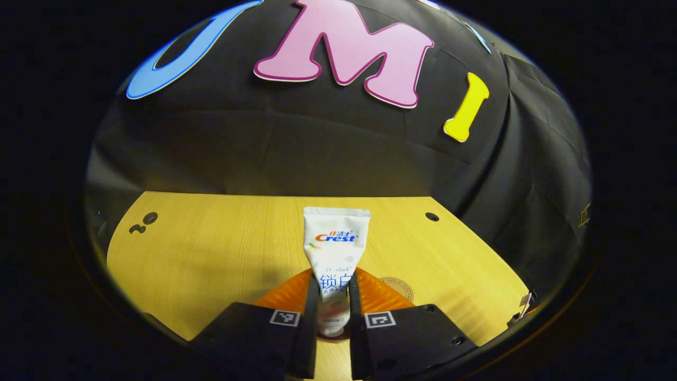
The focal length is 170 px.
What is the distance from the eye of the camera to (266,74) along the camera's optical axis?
0.641 ft

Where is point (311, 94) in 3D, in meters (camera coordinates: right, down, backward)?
(-0.048, -0.201, -0.255)

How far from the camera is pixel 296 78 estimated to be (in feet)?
0.71

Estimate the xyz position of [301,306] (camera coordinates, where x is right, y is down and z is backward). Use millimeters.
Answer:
(-22, 79, -81)

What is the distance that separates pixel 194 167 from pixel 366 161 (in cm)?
41.5

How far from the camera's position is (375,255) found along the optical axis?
32.1 cm

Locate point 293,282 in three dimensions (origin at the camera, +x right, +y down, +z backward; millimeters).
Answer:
(-34, 79, -111)

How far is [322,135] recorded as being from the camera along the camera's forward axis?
0.32 metres

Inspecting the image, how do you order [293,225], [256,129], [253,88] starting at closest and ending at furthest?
[253,88] → [256,129] → [293,225]

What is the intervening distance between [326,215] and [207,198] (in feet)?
1.29

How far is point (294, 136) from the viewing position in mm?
308

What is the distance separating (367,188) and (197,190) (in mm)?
467

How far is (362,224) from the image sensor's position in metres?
0.12

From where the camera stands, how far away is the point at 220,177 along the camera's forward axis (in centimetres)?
31.8

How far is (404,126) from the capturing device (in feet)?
1.17

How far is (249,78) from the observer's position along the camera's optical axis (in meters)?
0.19

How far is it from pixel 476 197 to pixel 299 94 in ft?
2.72

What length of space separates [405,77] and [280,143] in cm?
31.6

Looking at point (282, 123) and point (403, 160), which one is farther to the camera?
point (403, 160)

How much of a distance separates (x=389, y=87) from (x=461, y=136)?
34.1 centimetres

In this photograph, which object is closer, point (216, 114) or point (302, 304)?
point (302, 304)

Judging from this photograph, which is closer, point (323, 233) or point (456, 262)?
point (323, 233)

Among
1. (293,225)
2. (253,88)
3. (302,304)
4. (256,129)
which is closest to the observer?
(302,304)
